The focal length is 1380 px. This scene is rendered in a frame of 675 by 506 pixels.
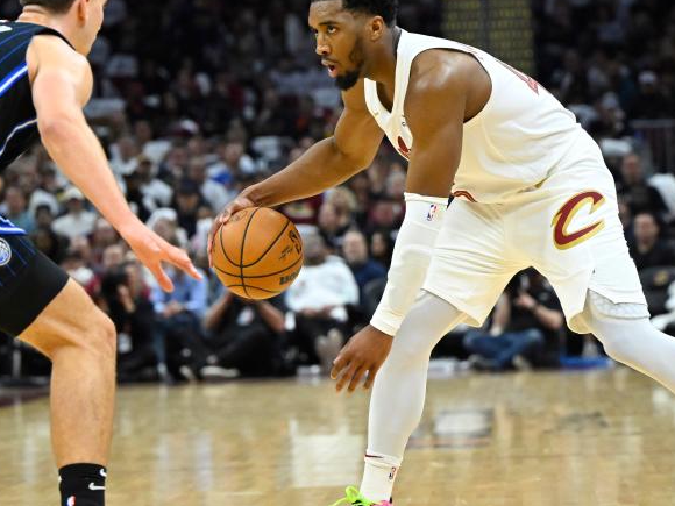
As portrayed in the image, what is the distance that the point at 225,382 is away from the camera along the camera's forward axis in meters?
12.4

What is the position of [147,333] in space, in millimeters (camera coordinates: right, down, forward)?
(-1789, 755, 12885)

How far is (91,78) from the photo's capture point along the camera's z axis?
3.72 m

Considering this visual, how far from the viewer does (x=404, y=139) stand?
14.5 ft

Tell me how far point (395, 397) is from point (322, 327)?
839 centimetres

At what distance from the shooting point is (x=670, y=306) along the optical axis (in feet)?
41.7

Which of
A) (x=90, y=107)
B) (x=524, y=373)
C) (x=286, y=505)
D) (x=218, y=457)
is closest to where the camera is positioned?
(x=286, y=505)

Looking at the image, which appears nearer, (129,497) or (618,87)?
(129,497)

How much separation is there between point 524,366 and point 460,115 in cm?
877

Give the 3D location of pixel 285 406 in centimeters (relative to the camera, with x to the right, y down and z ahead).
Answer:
(-36, 106, 951)

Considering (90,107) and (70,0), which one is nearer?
(70,0)

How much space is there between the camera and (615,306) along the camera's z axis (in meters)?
4.31

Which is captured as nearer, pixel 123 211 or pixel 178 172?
pixel 123 211

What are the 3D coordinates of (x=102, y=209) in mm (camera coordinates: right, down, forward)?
(-583, -107, 3398)

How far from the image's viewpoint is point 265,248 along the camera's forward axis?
14.4 feet

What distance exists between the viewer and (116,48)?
2002 centimetres

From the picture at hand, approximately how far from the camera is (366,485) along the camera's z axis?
442 centimetres

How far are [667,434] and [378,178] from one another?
8.10 m

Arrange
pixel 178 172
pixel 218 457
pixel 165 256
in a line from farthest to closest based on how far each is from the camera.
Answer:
pixel 178 172
pixel 218 457
pixel 165 256

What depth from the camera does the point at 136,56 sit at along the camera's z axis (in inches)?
771

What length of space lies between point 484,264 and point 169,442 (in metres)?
3.51

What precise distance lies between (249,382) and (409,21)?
29.0ft

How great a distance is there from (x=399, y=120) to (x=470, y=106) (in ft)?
0.74
